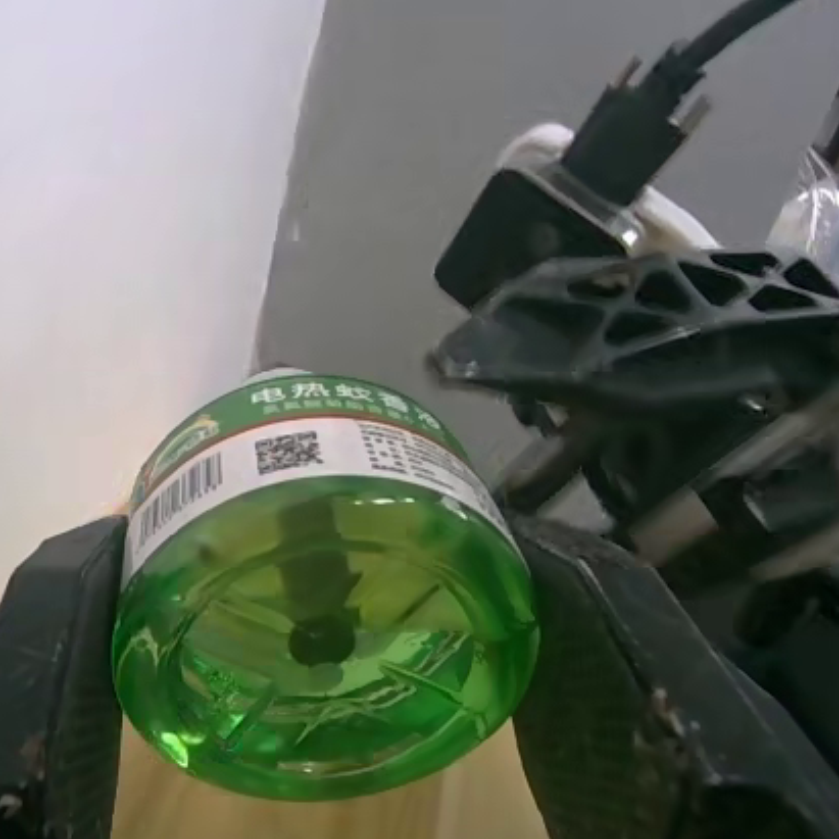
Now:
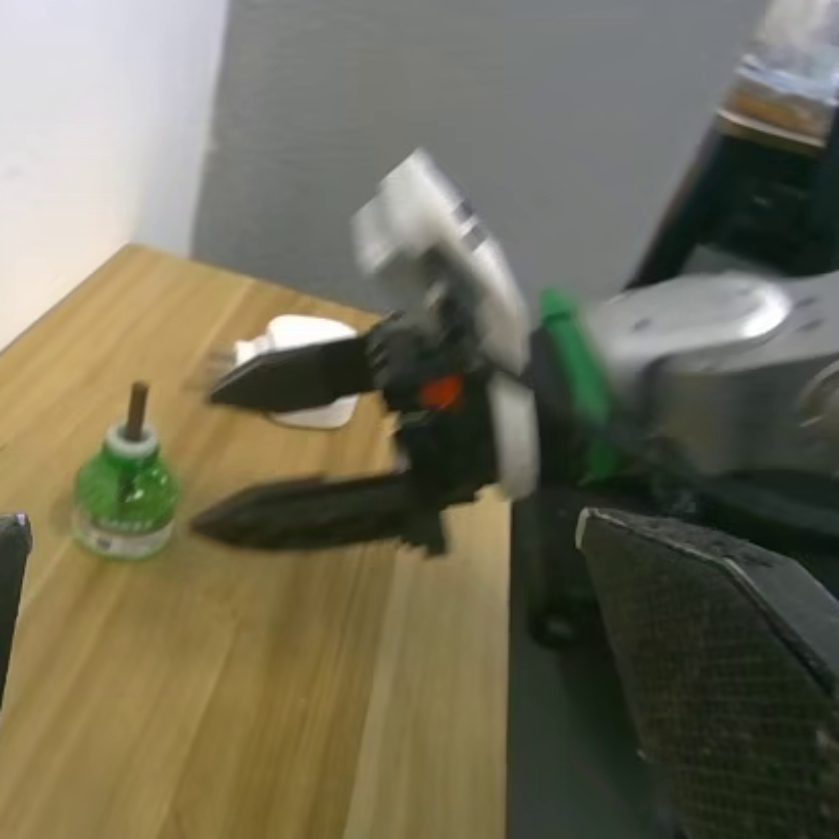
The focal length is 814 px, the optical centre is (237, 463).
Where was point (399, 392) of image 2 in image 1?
moved
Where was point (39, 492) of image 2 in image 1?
hidden
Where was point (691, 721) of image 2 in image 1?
on the gripper
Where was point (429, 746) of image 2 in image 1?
out of view
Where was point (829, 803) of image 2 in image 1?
on the gripper
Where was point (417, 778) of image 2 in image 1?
out of view
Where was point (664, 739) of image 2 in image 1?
on the gripper
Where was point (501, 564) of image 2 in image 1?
hidden
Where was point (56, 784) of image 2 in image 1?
out of view
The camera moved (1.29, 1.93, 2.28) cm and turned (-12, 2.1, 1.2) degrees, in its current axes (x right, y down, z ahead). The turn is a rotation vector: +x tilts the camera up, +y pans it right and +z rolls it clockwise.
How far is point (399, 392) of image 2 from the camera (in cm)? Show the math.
Match in image 1: it moved, so can't triangulate
Depth by eye: about 26.8 cm
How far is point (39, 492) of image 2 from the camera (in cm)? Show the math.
Match in image 1: hidden, so can't triangulate
Depth by eye: about 38.0 cm
